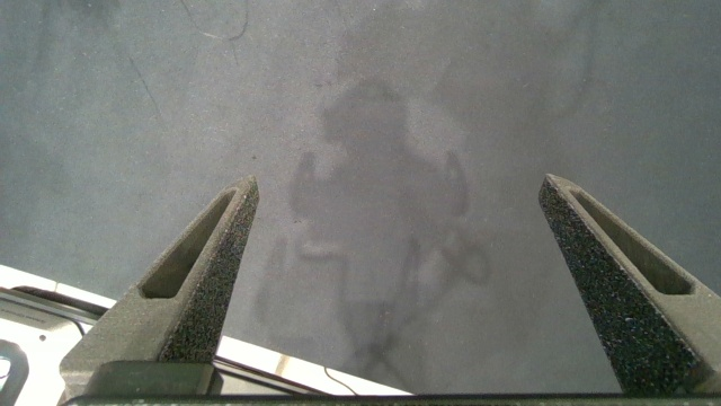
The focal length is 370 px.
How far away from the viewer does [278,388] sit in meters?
0.380

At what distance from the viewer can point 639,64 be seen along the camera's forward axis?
0.253 meters

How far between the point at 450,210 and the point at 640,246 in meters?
0.192

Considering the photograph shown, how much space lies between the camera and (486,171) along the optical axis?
0.273 metres

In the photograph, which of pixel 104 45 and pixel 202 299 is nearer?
pixel 202 299

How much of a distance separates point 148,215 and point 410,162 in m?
0.206

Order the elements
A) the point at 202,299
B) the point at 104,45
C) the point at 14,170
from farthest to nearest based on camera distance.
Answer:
1. the point at 14,170
2. the point at 104,45
3. the point at 202,299

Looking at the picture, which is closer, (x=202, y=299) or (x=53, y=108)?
(x=202, y=299)

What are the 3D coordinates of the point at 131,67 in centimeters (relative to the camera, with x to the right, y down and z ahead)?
(-16.3, -9.5, 25.2)

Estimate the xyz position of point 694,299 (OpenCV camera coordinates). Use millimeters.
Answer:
(68, 20, 75)

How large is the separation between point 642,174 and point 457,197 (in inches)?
5.51

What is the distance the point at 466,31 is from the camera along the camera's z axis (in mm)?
247

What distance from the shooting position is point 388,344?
31.5 cm

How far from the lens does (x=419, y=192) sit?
0.277m

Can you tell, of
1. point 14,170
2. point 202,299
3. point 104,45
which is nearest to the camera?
point 202,299

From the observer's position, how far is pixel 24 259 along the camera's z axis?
292 millimetres

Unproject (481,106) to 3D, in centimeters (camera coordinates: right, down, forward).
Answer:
(8.3, -6.9, 26.0)

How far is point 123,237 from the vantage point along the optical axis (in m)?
0.287

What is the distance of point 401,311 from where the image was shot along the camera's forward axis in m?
0.306

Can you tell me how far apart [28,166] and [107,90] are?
0.288ft

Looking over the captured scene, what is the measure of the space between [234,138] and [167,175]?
60 mm

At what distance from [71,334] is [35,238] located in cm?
13.9
